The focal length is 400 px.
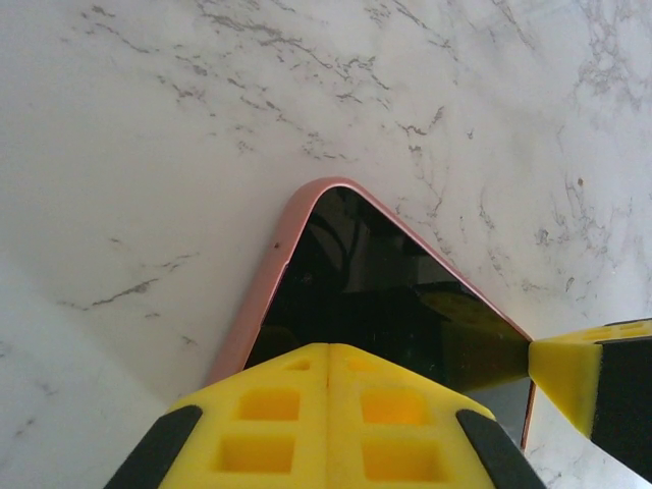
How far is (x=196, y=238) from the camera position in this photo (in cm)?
9.0

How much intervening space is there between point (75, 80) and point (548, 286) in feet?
0.742

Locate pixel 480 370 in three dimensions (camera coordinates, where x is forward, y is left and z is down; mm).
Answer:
(150, -59, 48)

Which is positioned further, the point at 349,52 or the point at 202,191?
the point at 349,52

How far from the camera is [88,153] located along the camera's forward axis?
7.7 centimetres

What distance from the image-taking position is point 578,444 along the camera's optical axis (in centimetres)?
23.7

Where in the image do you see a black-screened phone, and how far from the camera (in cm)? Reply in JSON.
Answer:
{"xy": [386, 295], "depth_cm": 11.8}

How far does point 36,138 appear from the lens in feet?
0.234

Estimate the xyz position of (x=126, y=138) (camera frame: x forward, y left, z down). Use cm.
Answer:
(8.1, 4.1, -2.2)

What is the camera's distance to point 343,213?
0.350 feet

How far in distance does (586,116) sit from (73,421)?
0.313 metres

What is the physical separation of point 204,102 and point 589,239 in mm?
264

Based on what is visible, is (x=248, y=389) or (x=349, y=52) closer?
(x=248, y=389)

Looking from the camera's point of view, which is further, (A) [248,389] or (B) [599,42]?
(B) [599,42]

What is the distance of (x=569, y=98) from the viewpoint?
24.4 centimetres

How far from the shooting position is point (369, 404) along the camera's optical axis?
0.235 ft

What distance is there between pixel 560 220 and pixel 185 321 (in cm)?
22.0

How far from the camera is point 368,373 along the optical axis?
0.251 ft
